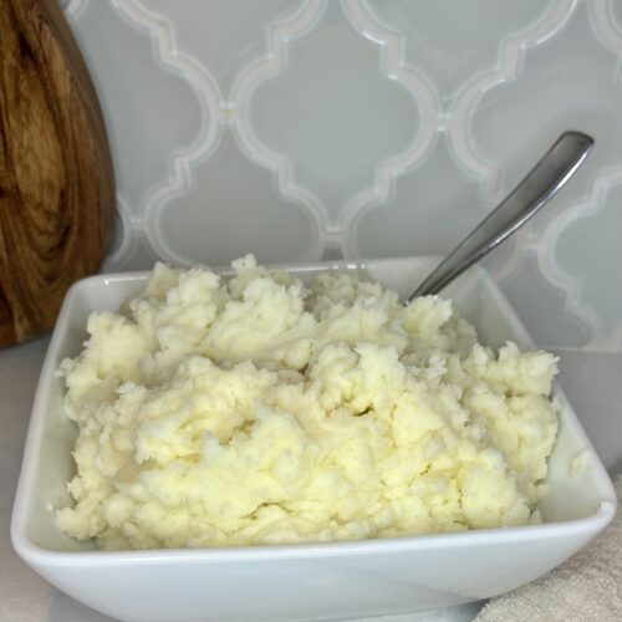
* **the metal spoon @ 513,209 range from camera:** 62.8 centimeters.
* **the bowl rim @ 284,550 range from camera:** 46.7 centimeters.
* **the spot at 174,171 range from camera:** 66.9 centimeters.
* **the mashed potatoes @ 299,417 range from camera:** 51.2 centimeters.
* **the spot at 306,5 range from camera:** 61.7 centimeters.
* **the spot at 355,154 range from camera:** 66.2 centimeters.
